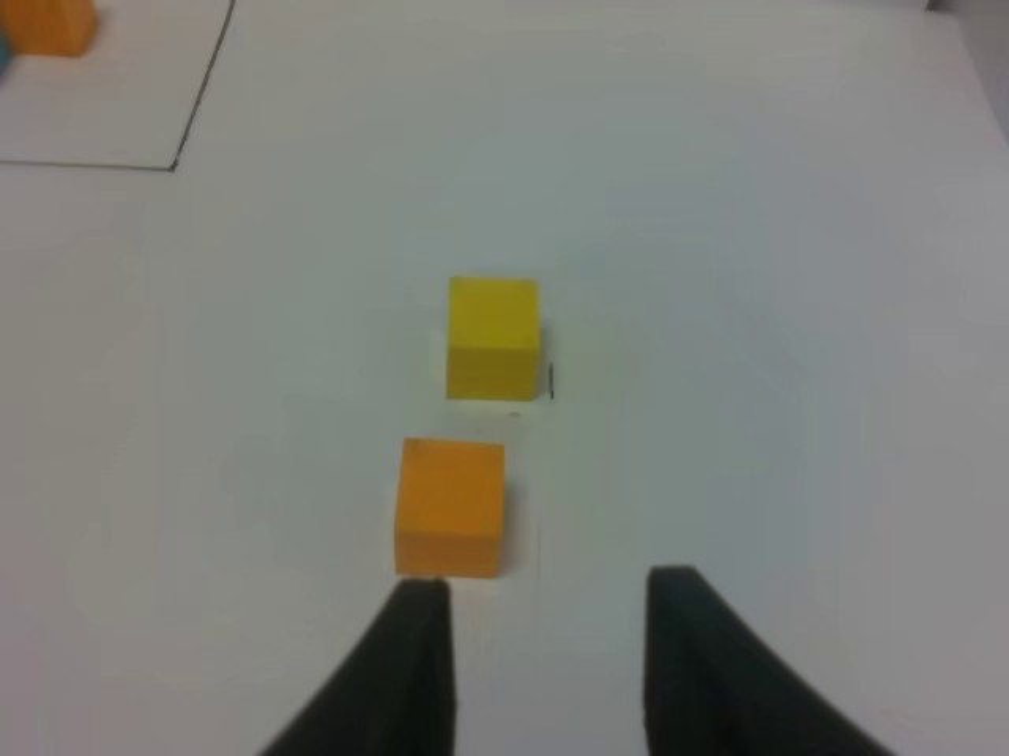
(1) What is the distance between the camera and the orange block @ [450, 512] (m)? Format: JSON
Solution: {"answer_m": 0.361}
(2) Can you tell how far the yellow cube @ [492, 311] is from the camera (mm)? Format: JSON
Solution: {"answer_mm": 426}
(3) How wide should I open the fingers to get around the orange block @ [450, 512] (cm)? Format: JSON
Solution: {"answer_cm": 3.9}
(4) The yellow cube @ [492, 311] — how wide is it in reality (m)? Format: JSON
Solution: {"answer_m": 0.039}
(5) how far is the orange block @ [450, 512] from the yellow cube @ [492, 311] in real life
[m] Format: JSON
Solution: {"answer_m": 0.105}
